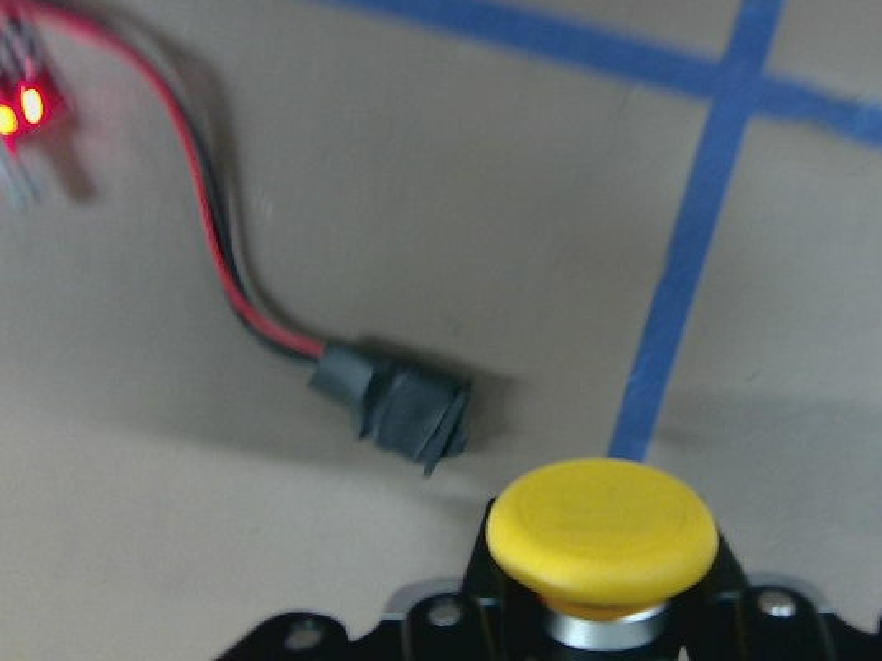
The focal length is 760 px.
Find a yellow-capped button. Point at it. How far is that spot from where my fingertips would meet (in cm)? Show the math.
Where the fingertips would meet: at (591, 542), depth ≈ 16.0 cm
Yellow-capped button: at (605, 536), depth ≈ 11.7 cm
Ahead = object depth - fingertip depth = 11.7 - 16.0 = -4.3 cm
Right of the fingertips ≈ -0.1 cm
Down from the fingertips ≈ -1.6 cm
Distance = √(ahead² + right² + down²) = √((-4.3)² + (-0.1)² + (-1.6)²) = 4.6 cm
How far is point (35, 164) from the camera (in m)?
0.172
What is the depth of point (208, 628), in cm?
19.5
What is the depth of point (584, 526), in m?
0.119
